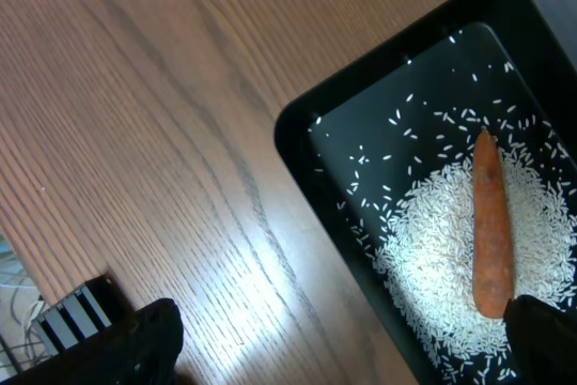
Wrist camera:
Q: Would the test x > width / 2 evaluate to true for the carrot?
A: yes
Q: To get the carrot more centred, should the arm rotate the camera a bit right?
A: yes
